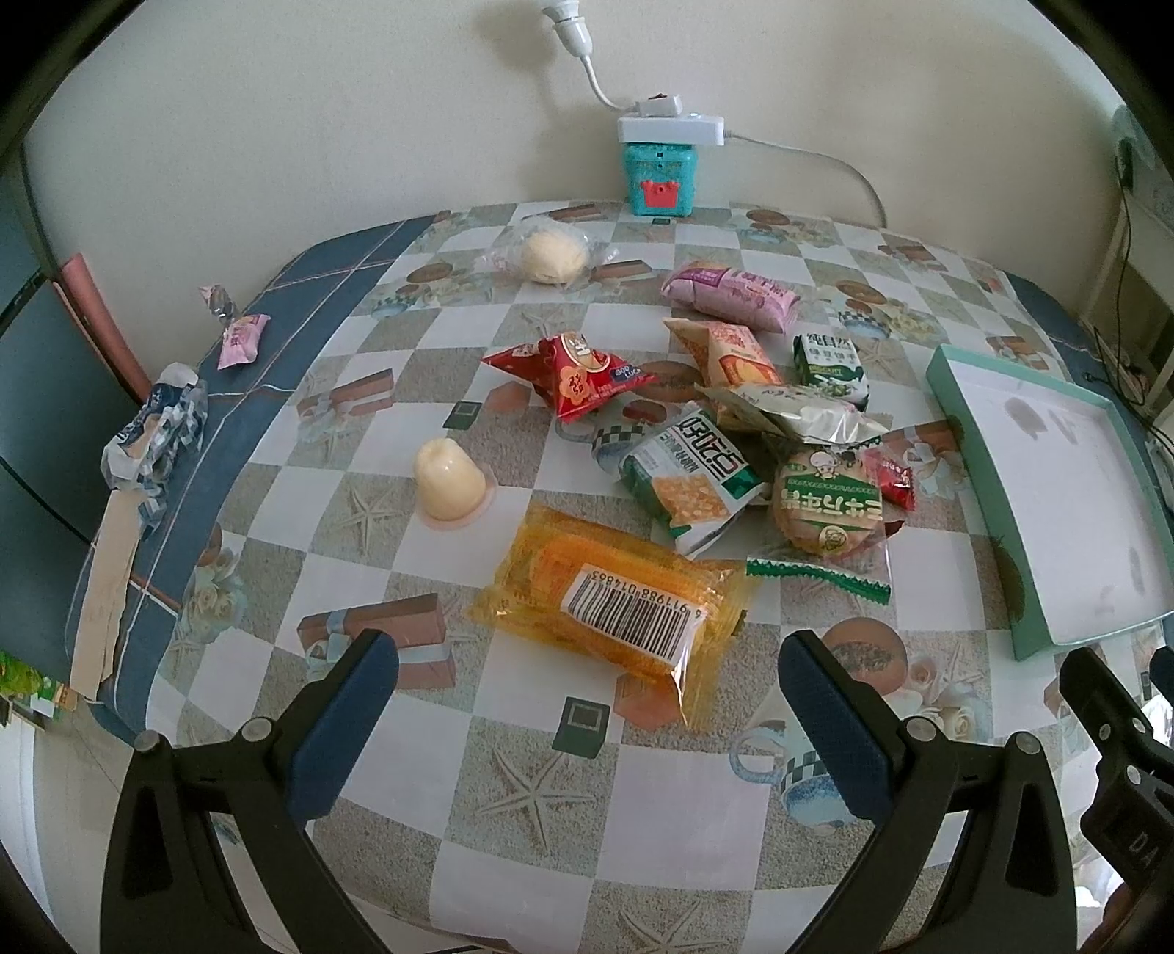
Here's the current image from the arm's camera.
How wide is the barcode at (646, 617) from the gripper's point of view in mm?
22mm
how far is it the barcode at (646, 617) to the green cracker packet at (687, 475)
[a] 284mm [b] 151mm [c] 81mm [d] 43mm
[c] 81mm
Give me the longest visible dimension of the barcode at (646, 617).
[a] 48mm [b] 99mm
[a] 48mm
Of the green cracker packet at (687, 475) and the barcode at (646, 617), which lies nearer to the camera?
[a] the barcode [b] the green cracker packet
[a] the barcode
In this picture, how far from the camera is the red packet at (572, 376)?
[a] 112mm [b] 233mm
[b] 233mm
